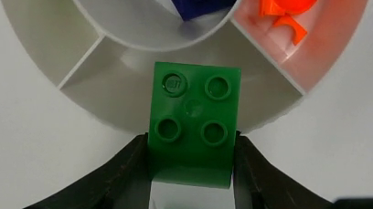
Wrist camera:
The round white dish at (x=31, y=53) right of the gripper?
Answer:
no
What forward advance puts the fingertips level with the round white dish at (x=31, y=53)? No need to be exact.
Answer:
About 3 centimetres, forward only.
